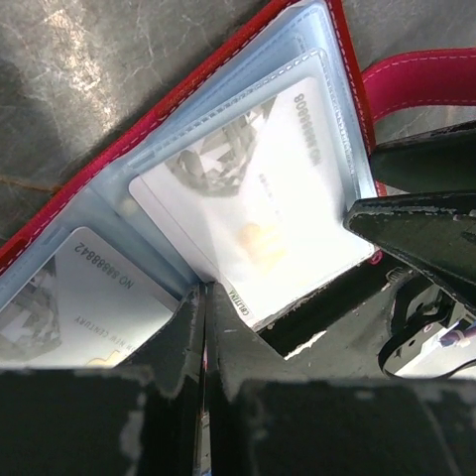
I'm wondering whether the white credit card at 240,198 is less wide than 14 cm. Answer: yes
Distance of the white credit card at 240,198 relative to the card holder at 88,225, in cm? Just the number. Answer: 4.4
